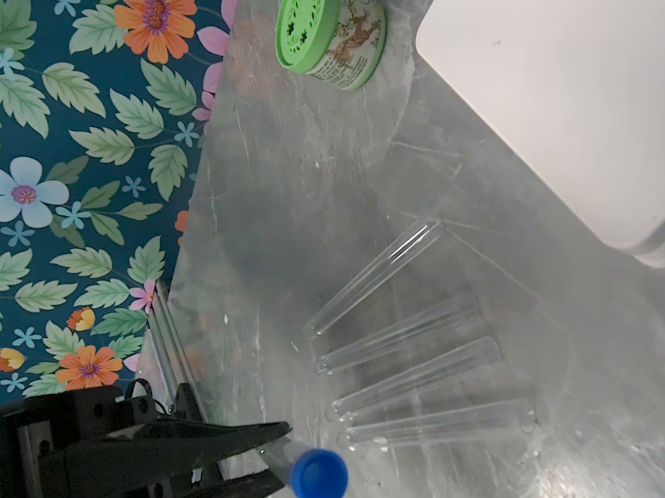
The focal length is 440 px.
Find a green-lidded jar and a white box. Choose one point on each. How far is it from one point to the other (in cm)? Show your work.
Green-lidded jar: pixel (333, 23), depth ≈ 28.3 cm
White box: pixel (654, 89), depth ≈ 12.8 cm
Offset in the image plane ≈ 15.1 cm
Depth offset = 28.3 − 12.8 = 15.5 cm
Total distance = √(offset in the image plane² + depth offset²) = √(15.1² + 15.5²) = 21.6 cm
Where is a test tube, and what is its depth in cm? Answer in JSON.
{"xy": [426, 230], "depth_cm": 26.6}
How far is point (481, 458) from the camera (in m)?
0.224
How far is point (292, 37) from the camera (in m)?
0.308
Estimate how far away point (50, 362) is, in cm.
69.6
